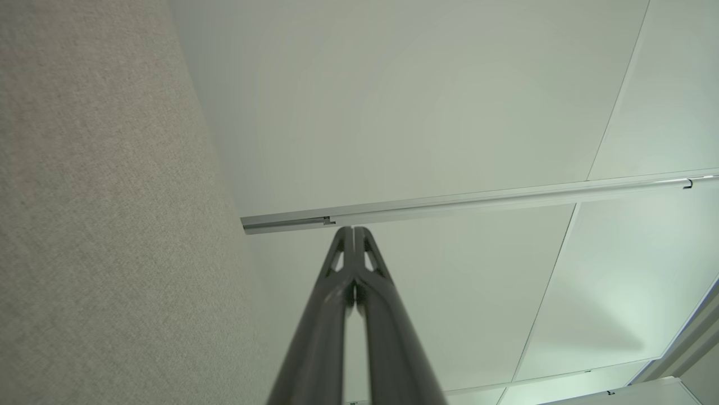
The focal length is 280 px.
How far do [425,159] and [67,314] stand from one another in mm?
685

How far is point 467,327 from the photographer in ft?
3.50

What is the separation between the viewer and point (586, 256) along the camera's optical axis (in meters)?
0.94

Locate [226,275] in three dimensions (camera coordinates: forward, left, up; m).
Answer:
(0.330, 0.158, -0.072)

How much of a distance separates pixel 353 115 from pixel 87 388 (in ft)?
2.00

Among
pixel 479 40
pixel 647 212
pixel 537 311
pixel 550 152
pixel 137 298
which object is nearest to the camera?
pixel 137 298

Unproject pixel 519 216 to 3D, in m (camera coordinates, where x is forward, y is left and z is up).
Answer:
(0.821, -0.485, -0.003)

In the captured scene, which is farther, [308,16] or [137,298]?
[308,16]

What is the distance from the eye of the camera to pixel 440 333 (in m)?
1.06

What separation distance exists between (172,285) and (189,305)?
0.03 meters

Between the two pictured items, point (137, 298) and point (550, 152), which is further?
point (550, 152)

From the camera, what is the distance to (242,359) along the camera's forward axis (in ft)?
1.12

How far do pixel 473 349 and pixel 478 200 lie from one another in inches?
28.13

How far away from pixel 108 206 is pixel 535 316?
51.56 inches

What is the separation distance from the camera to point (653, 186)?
0.81 meters

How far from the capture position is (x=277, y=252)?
2.673 feet

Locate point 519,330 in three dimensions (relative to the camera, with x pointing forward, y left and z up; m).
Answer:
(1.111, -0.662, -0.471)

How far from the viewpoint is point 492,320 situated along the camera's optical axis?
1063 millimetres

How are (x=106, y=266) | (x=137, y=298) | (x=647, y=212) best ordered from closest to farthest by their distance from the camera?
(x=106, y=266) → (x=137, y=298) → (x=647, y=212)

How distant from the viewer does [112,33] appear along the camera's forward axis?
18.8cm

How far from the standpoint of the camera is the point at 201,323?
261mm

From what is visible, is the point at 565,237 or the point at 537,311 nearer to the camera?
the point at 565,237

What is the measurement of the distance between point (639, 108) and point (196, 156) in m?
1.02
